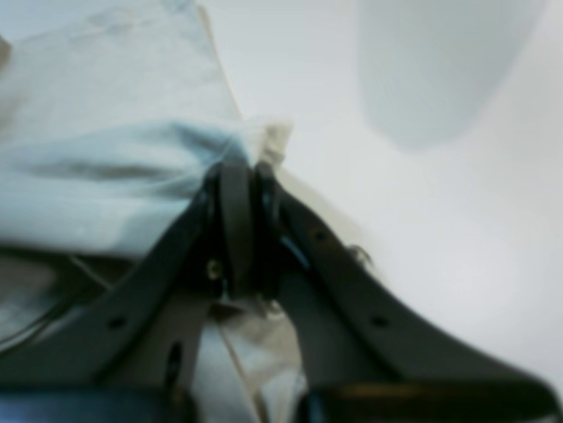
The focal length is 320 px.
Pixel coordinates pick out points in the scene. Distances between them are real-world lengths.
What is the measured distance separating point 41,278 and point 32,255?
0.038 ft

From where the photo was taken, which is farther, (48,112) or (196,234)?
(48,112)

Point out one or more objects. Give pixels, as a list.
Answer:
- t-shirt (80, 147)

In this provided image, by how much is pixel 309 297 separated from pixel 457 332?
11.9cm

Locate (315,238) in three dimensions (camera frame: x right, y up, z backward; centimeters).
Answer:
(0.8, -0.7, -8.3)

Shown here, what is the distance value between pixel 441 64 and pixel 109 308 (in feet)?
0.768

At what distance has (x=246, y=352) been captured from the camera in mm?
135

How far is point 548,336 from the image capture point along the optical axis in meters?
0.165

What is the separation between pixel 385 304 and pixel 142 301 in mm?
47

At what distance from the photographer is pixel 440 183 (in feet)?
0.612

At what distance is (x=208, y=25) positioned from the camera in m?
0.208

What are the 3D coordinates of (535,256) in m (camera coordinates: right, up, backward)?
(0.130, -0.023, -0.178)

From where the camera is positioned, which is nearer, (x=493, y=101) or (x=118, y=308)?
(x=118, y=308)

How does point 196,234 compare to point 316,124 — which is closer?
point 196,234

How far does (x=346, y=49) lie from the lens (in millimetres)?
213

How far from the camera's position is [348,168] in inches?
7.27

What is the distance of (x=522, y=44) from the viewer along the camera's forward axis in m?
0.225

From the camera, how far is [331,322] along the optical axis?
6.8cm
